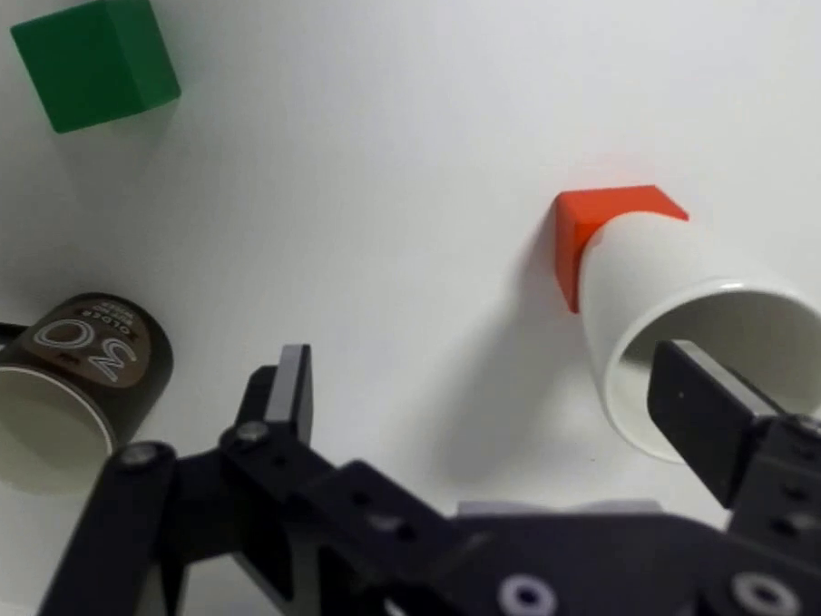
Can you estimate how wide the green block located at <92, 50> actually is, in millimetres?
64 millimetres
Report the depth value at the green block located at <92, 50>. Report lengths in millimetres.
Depth: 281 millimetres.
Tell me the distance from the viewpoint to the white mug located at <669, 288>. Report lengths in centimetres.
Maybe 19.6 centimetres.
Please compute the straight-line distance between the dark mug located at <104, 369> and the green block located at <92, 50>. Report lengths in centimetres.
Approximately 16.5 centimetres.
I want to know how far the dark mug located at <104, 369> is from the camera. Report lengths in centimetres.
Roughly 34.1 centimetres.
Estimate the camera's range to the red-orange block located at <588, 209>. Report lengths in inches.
Maybe 11.9 inches.
